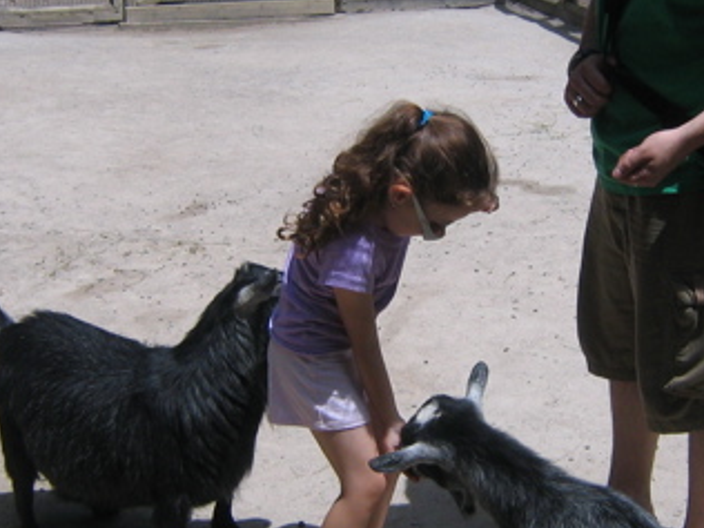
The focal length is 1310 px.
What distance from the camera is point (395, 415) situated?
9.49 feet

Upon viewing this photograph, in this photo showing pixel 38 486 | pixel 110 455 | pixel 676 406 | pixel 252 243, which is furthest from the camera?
pixel 252 243

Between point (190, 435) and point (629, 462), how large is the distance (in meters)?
1.05

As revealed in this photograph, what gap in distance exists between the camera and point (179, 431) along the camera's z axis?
3.15 meters

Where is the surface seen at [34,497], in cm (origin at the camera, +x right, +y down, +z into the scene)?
(-90, 67, 378)

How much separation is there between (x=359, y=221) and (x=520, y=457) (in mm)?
605

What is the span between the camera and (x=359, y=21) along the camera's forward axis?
12.1 metres

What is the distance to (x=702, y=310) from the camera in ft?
8.74

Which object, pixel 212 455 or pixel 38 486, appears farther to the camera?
pixel 38 486

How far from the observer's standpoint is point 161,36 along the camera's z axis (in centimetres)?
1142

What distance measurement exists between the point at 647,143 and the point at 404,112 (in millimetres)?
561

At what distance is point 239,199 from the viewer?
633 cm

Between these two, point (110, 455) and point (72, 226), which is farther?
point (72, 226)

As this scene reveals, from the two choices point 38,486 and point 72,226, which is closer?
point 38,486

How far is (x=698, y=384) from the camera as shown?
2.68 meters

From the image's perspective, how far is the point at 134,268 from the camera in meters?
5.42

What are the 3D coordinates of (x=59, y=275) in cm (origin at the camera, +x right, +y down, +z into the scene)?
(-118, 4, 536)

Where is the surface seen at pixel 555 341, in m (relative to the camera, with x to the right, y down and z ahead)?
(0.72, 0.28, 4.61)

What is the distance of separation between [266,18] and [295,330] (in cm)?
975

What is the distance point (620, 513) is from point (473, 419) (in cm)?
38

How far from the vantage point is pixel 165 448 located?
3171 mm

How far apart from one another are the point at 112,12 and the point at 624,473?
972 cm

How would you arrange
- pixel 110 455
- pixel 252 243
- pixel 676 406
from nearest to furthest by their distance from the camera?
pixel 676 406
pixel 110 455
pixel 252 243
